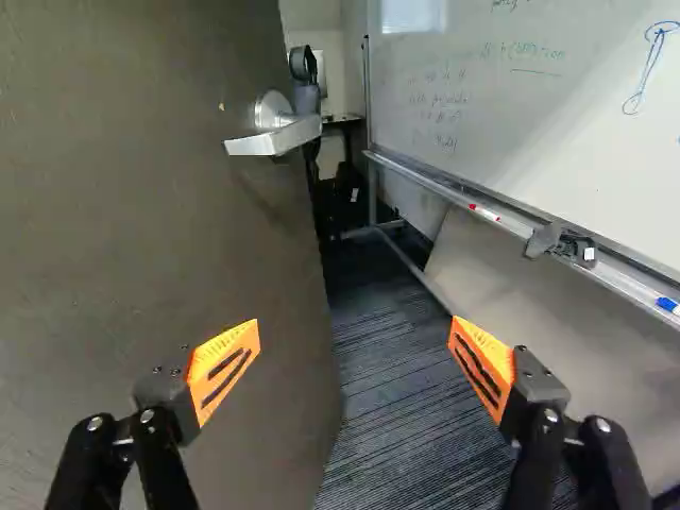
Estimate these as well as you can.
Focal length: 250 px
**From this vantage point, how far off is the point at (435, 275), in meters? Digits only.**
1.499

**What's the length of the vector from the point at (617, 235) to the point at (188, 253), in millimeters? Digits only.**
808

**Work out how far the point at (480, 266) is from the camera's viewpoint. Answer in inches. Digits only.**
45.7

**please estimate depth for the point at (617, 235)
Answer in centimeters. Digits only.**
53.9

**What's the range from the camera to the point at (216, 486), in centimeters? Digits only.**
35.4

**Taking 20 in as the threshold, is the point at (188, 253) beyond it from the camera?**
No.

